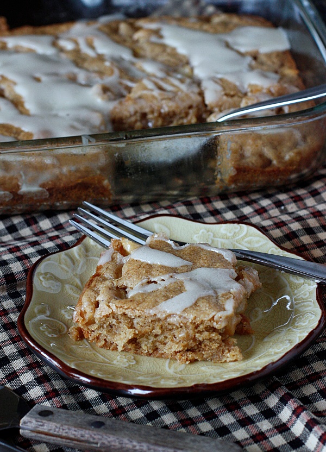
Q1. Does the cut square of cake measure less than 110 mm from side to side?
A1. yes

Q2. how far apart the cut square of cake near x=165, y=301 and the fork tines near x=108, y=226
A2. Looks like 84 mm.

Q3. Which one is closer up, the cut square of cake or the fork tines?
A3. It looks like the cut square of cake is nearer.

